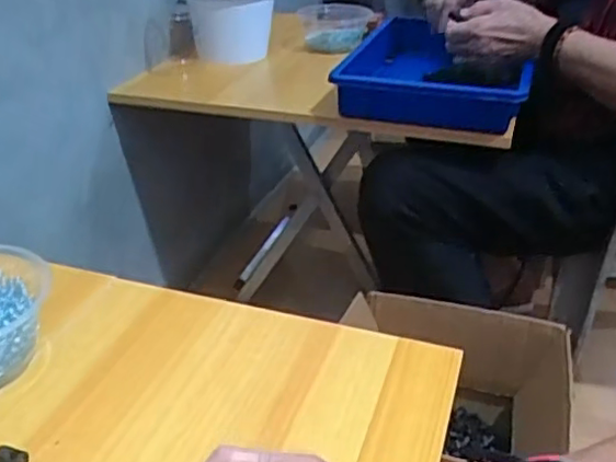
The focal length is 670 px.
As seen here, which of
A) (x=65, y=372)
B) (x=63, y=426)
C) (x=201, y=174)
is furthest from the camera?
(x=201, y=174)

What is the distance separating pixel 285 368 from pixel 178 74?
0.71 metres

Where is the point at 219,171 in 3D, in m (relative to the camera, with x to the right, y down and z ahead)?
(-0.201, -0.131, 1.497)

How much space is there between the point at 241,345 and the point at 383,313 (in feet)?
1.75

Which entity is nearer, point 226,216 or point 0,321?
point 0,321

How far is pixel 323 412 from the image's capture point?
0.44 m

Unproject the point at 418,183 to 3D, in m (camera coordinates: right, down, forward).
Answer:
(0.147, -0.062, 0.937)

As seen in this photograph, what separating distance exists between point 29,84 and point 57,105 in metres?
0.06

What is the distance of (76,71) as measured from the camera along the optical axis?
0.96 m

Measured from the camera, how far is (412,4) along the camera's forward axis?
195.6 cm

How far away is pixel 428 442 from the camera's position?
41.7 centimetres

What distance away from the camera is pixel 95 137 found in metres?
1.01

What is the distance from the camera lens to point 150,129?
4.412 feet

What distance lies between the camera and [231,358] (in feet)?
1.61

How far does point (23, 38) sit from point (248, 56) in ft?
1.54

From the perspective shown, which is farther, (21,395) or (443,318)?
(443,318)

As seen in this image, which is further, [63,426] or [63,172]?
[63,172]

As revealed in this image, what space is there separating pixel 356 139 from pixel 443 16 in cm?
22.4

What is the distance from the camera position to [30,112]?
0.89 meters

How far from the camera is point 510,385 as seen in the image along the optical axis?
101.7cm

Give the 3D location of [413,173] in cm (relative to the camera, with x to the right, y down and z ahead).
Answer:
(14.2, -7.6, 94.0)

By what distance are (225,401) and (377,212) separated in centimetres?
54.4

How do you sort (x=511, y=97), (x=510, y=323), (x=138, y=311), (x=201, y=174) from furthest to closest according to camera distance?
(x=201, y=174), (x=510, y=323), (x=511, y=97), (x=138, y=311)
